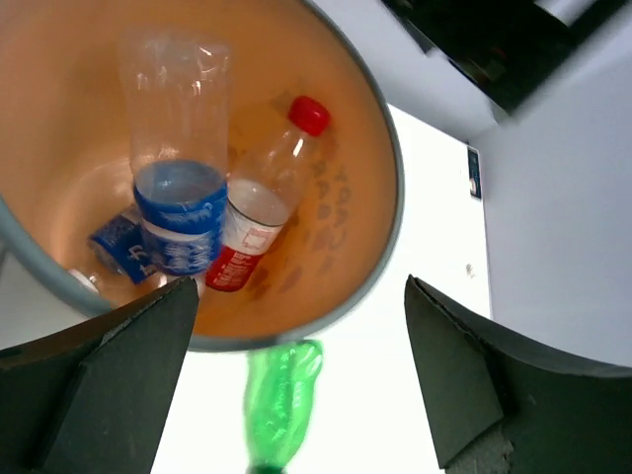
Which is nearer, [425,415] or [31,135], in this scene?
[31,135]

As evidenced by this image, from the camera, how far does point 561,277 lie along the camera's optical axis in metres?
0.610

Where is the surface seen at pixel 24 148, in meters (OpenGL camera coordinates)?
(-0.202, 0.065, -0.264)

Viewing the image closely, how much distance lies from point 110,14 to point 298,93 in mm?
136

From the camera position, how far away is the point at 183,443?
380 millimetres

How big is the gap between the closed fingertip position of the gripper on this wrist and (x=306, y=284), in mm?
154

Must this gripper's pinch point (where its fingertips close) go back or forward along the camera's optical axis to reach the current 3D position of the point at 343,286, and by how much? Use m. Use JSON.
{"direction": "forward", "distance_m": 0.101}

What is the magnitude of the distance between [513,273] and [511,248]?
0.046m

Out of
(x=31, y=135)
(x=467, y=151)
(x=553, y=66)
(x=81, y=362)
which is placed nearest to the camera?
(x=81, y=362)

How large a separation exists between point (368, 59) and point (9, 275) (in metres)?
0.580

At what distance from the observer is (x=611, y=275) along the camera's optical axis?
1.812ft

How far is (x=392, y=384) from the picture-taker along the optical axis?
0.537 metres

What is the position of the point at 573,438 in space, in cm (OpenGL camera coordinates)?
(3.8, -2.9, -5.7)

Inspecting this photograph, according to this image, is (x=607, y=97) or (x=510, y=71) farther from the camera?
(x=607, y=97)

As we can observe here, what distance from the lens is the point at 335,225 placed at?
313 millimetres

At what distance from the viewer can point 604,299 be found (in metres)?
0.552

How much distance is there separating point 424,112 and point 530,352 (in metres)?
0.752

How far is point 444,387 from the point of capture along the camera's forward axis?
10.4cm

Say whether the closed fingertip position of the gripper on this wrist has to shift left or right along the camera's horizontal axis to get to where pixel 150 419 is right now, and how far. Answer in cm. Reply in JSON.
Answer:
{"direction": "left", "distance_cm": 4.1}

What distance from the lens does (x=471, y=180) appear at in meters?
0.766

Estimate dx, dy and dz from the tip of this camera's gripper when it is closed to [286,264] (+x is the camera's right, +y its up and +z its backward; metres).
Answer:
(-0.020, -0.003, -0.200)

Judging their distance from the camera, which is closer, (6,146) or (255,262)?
(6,146)

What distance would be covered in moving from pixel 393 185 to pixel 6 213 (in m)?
0.212

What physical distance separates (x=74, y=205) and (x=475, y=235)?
641 mm

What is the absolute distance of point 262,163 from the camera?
33.5 cm

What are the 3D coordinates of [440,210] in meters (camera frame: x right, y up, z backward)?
(0.223, 0.057, -0.690)

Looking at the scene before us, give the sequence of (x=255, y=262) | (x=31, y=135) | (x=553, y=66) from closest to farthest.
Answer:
1. (x=553, y=66)
2. (x=31, y=135)
3. (x=255, y=262)
